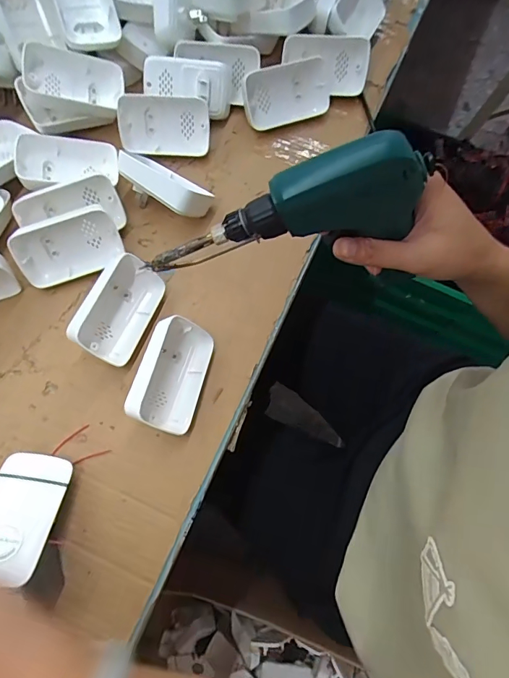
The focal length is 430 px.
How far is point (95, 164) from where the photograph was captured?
0.467 meters

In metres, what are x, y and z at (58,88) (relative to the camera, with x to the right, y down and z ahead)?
(-0.208, -0.266, 0.460)

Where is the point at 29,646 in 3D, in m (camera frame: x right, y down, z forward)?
(-0.111, 0.152, 0.213)

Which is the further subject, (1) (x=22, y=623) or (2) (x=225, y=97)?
(2) (x=225, y=97)

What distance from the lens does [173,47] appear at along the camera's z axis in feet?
1.565

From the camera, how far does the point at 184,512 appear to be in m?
0.367

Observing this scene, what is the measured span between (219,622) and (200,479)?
2.338ft

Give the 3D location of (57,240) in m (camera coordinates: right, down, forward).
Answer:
(-0.193, -0.097, 0.424)

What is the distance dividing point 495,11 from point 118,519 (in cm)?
243.5

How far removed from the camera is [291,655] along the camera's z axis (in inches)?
29.91

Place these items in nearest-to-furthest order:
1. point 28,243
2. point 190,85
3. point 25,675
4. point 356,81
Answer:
point 25,675
point 28,243
point 190,85
point 356,81

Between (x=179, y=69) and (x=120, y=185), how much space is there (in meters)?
0.140

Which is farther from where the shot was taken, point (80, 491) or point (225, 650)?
point (225, 650)

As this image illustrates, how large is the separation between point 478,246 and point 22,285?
406 millimetres

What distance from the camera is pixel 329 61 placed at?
1.579 ft

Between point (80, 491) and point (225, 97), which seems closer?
point (80, 491)

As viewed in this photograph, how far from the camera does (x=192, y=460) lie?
15.30 inches

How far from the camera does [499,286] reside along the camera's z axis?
0.339 metres

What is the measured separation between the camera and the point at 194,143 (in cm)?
47.9

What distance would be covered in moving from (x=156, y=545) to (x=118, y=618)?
57mm

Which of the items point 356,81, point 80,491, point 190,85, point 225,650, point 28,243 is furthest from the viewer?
point 225,650

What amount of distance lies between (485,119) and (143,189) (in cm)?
140.7

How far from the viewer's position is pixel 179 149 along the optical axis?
493 mm
